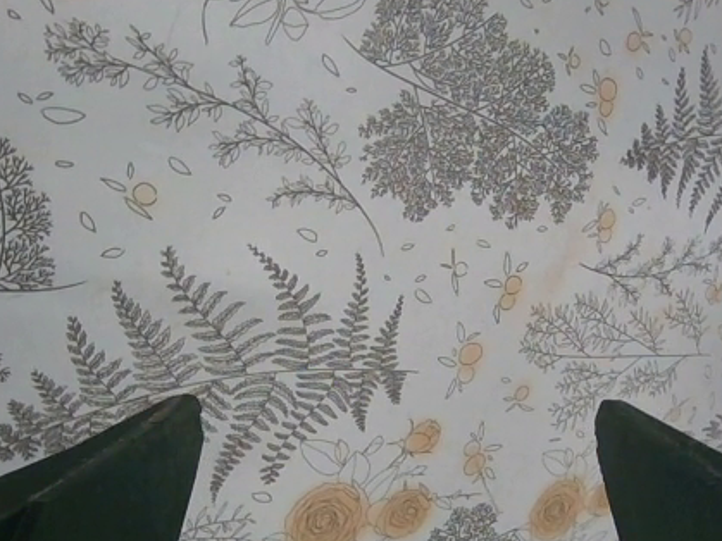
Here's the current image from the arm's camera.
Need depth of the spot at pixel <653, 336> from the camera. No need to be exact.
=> 36 centimetres.
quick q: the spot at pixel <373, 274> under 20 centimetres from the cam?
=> No.
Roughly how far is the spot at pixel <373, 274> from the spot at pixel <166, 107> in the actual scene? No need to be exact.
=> 10 centimetres.
